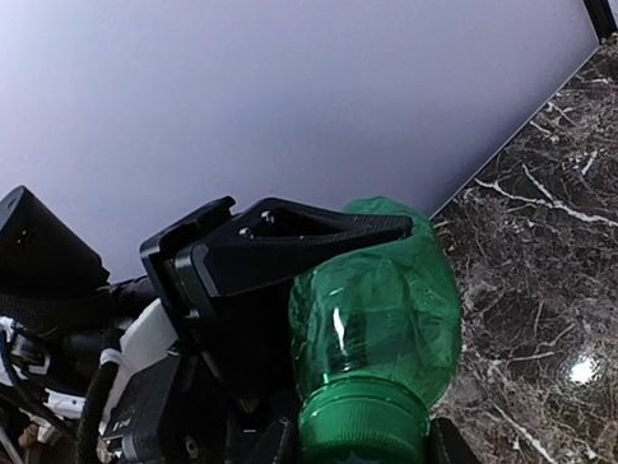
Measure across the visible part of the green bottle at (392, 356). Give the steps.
True size ≈ 5.1 cm
Edge pixels: (293, 356), (458, 356)
Size in the image = 458 - 293 = 165 px
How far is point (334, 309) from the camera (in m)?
0.123
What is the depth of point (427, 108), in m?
0.566
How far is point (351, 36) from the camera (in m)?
0.485
